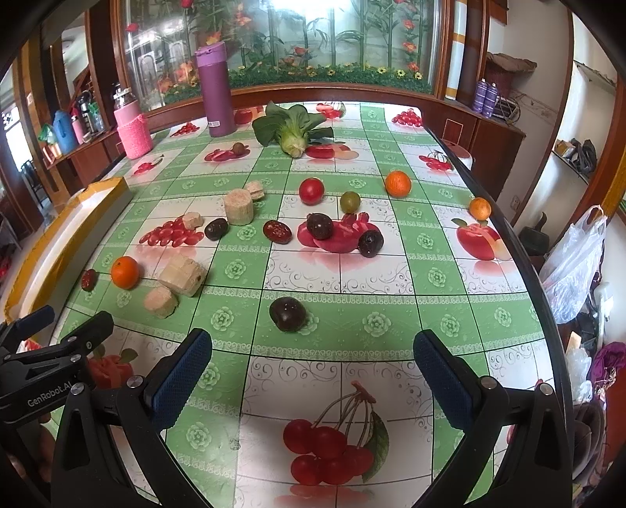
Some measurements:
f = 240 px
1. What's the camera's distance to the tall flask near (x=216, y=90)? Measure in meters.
0.376
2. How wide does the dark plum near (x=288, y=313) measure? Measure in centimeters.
2.5
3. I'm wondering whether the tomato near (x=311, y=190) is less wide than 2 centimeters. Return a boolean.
false
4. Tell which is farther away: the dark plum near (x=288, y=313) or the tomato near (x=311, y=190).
tomato
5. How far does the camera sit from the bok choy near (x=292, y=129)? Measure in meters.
0.350
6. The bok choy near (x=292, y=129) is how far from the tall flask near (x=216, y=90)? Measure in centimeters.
21.6
